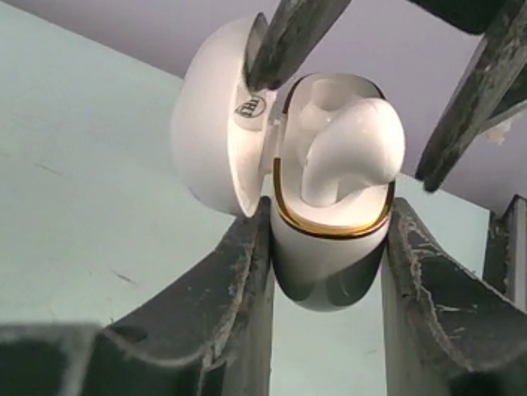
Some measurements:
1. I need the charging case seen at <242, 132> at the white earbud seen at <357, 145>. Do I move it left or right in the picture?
right
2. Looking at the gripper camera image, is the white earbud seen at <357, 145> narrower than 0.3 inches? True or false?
False.
